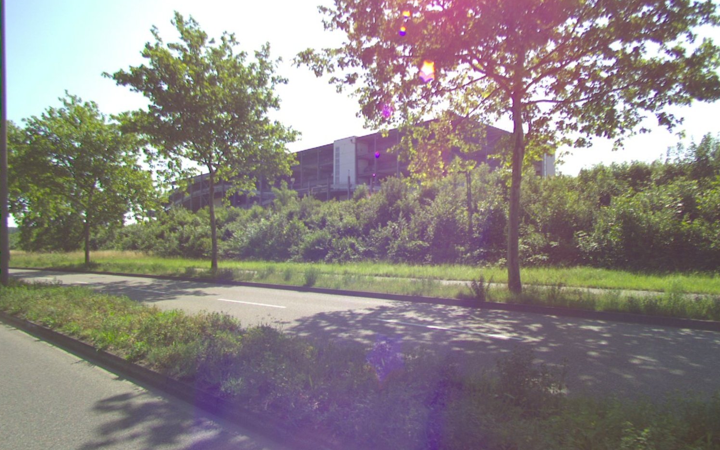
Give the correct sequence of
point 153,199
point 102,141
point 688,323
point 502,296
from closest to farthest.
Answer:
point 688,323 < point 502,296 < point 102,141 < point 153,199

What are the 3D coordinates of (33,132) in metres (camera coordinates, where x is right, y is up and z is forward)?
(-20.88, 5.75, 30.57)

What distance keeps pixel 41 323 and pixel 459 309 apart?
8.41 m

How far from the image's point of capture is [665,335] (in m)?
7.63

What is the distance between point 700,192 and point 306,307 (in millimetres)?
19896

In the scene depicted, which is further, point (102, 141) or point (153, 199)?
point (153, 199)

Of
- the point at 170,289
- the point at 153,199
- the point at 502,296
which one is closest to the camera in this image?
the point at 502,296

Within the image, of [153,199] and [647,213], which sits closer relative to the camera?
[647,213]

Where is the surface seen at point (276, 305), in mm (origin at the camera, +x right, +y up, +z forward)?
(-2105, -1980, 12000)

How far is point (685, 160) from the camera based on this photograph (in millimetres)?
24361

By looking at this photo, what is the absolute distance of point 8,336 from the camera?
799cm

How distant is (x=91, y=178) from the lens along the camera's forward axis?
102 feet

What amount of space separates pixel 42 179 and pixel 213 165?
20388mm

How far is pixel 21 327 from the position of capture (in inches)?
348

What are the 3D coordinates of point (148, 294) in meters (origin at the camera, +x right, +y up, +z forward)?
(-7.00, -2.24, 15.74)

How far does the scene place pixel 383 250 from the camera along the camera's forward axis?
3108 centimetres

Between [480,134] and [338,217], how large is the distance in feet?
74.3

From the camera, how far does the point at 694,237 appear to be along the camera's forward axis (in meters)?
19.1

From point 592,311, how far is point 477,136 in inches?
278

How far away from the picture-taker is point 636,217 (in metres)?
20.6

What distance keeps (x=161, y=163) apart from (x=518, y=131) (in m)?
18.5

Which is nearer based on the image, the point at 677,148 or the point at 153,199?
the point at 677,148

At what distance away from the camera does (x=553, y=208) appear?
23750 mm
